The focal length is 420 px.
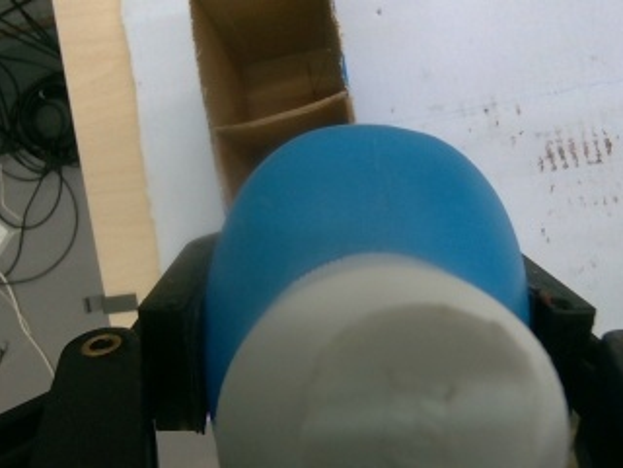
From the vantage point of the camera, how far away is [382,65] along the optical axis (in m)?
0.441

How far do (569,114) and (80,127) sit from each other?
53.7cm

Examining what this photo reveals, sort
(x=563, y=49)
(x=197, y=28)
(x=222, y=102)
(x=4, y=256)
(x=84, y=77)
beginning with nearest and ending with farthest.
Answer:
1. (x=197, y=28)
2. (x=222, y=102)
3. (x=563, y=49)
4. (x=84, y=77)
5. (x=4, y=256)

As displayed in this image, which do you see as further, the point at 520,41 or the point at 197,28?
the point at 520,41

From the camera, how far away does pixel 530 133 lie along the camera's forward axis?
0.432 meters

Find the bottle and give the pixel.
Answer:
[359,223]

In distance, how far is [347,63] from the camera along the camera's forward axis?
44.4 centimetres

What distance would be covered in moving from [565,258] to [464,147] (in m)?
0.154

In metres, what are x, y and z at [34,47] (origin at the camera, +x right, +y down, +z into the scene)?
(-0.751, -0.503, 1.123)

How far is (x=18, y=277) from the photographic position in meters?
1.221

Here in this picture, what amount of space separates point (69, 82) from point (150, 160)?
0.470 feet

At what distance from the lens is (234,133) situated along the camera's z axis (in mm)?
299

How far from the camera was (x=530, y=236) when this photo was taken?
1.438 feet

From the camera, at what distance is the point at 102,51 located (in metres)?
0.483

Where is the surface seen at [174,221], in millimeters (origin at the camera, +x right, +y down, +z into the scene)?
(-155, -14, 474)

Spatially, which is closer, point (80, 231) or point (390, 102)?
point (390, 102)

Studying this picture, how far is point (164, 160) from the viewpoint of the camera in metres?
0.472

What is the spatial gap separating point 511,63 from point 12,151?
4.205 feet

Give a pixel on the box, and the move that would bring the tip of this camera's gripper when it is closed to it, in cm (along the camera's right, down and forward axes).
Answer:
(281, 88), offset (-4.0, -16.1, 33.2)
